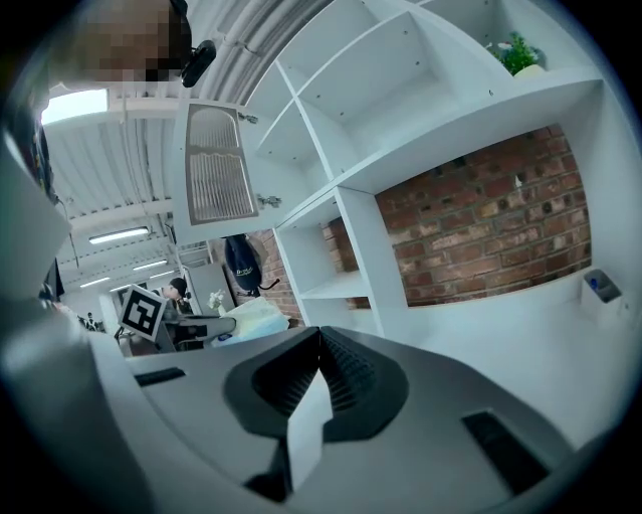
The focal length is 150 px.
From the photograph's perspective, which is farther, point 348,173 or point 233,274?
point 233,274

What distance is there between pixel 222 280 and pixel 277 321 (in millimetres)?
2287

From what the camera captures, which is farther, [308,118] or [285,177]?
[285,177]

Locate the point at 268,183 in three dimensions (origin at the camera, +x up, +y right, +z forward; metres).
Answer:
(0.280, -0.200, 0.527)

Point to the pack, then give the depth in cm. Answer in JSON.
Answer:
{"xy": [254, 318], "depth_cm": 26.2}

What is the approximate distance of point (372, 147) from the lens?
0.448m

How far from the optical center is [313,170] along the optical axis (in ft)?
2.083

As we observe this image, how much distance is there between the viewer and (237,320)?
26.1cm

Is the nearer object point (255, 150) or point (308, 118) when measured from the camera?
point (308, 118)

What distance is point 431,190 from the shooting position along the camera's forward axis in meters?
0.430

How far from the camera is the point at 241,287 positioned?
2.350ft

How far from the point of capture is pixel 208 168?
383mm

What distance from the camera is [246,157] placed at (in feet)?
1.574

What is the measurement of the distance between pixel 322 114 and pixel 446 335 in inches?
31.63

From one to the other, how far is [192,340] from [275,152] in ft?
2.211

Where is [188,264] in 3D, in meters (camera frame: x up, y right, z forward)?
(-0.152, -2.538, 2.362)

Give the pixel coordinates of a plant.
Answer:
(518, 52)

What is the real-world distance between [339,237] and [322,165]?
0.343 m

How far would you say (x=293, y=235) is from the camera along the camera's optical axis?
554 millimetres
